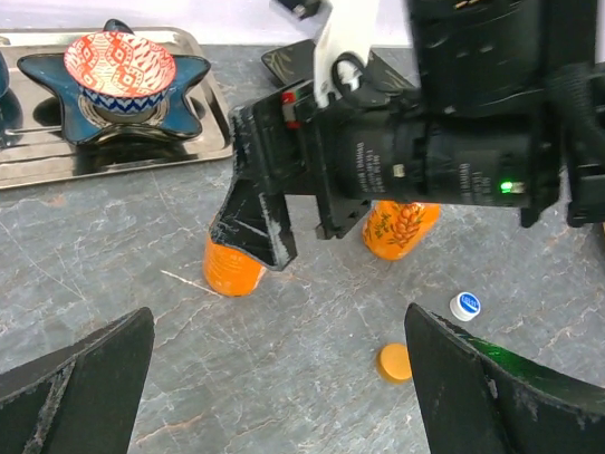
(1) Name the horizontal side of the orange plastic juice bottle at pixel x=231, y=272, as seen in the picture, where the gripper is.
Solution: right
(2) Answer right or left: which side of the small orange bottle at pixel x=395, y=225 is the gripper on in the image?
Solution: left
